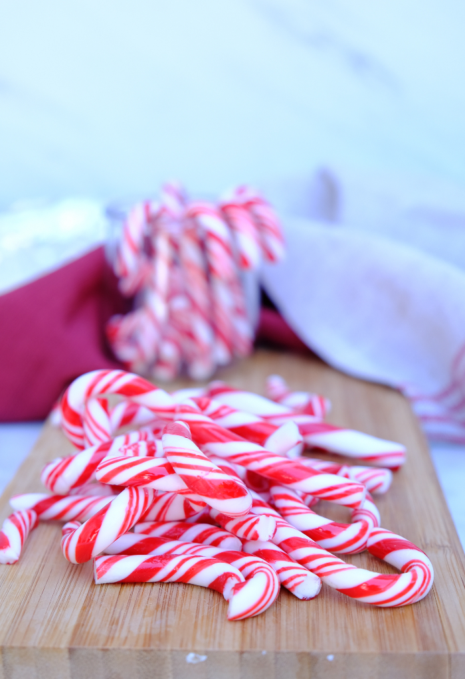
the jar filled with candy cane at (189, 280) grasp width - 7.3 cm
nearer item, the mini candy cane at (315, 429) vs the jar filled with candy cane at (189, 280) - the mini candy cane
